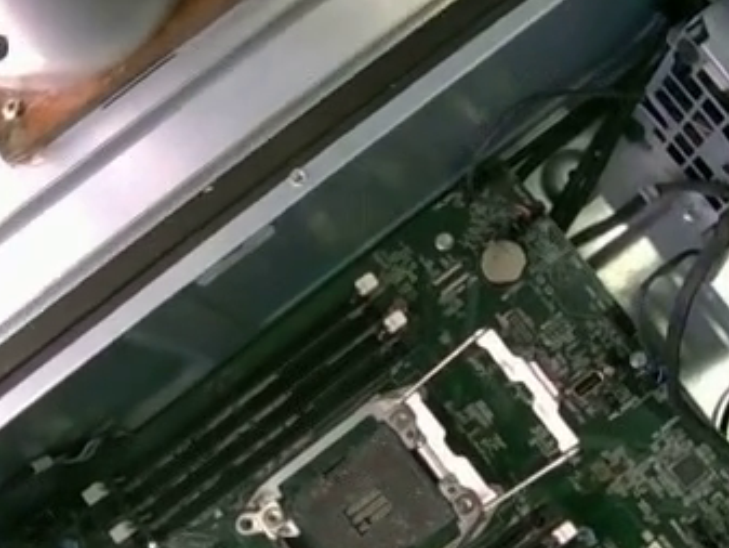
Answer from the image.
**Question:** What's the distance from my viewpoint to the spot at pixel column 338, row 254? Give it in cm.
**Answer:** Roughly 37.0 cm from the viewpoint.

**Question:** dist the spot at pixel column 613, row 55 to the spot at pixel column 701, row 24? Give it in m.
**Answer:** Close to 0.066 m.

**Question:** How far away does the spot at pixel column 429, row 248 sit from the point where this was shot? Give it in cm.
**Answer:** Roughly 39.0 cm.

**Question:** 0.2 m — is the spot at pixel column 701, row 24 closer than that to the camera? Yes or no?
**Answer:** No

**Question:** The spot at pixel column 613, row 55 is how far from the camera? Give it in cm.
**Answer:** Around 38.3 cm.

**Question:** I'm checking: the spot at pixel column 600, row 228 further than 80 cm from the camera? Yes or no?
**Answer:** No

